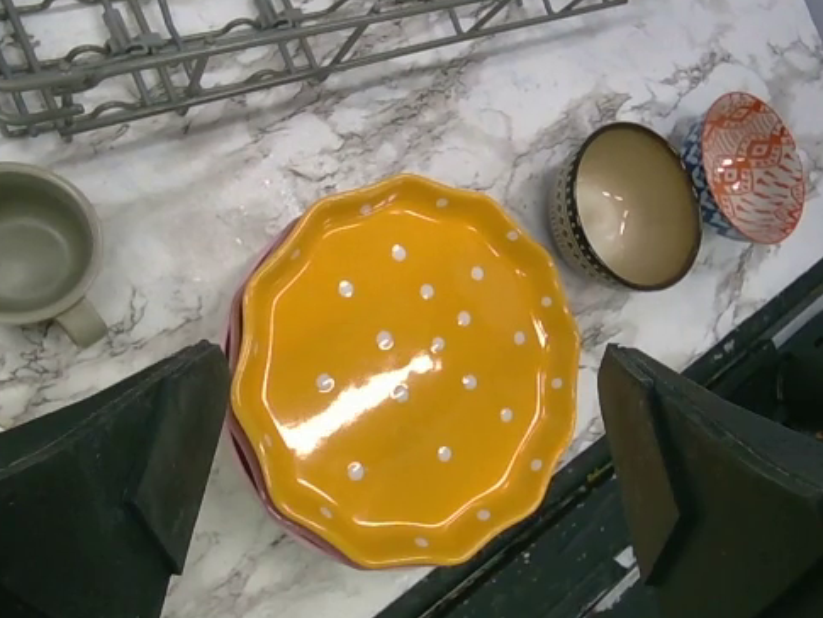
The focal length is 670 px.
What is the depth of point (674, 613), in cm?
10.9
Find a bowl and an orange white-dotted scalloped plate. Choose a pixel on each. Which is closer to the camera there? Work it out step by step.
Bowl: pixel (623, 201), depth: about 48.3 cm
Orange white-dotted scalloped plate: pixel (404, 384), depth: about 34.6 cm
Depths: 34.6 < 48.3
Closer to the camera: orange white-dotted scalloped plate
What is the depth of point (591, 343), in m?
0.47
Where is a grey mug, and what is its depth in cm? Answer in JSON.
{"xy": [4, 235], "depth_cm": 30.5}
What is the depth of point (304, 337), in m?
0.32
